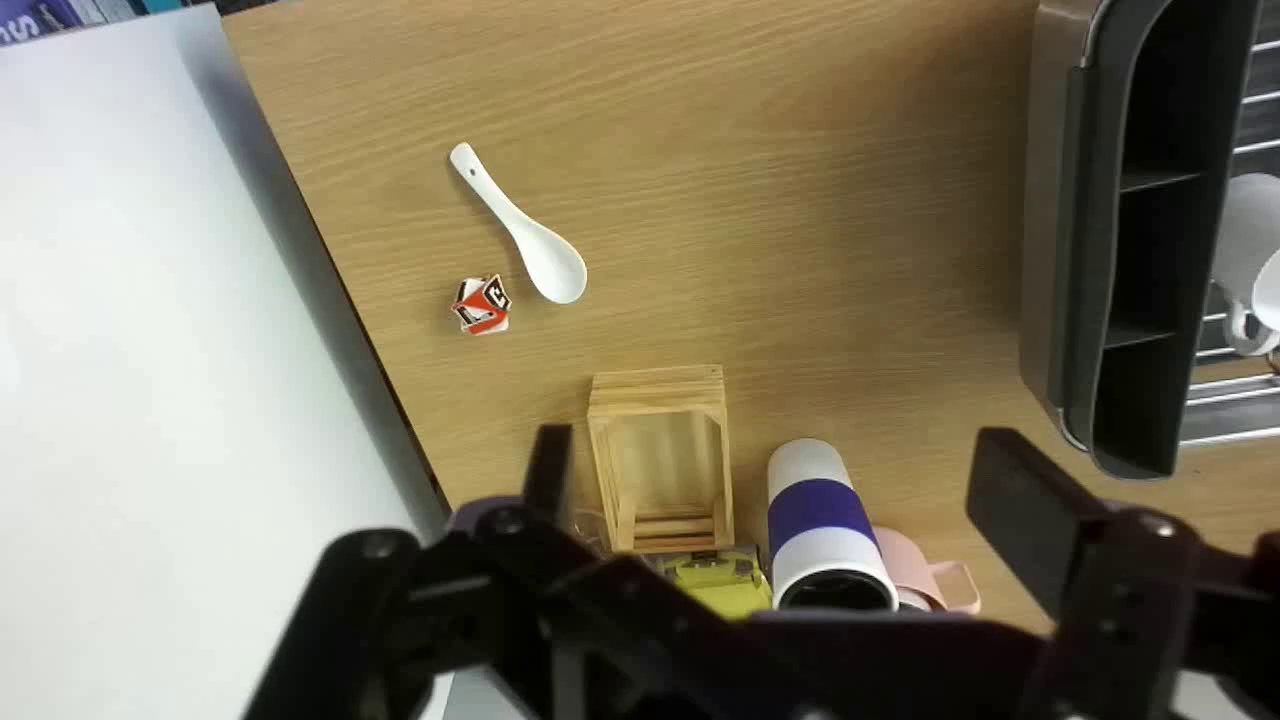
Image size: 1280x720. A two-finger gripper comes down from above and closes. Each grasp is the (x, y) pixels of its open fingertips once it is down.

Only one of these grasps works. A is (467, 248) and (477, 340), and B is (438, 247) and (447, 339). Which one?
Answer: A

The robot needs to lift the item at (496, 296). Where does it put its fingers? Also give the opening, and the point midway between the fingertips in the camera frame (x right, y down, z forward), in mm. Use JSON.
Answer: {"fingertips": [[449, 280], [525, 315]], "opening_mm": 66, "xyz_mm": [-122, -52, 589]}

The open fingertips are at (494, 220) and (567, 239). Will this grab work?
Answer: No

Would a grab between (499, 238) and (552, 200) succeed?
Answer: Yes

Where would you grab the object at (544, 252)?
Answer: [[504, 238], [553, 207]]

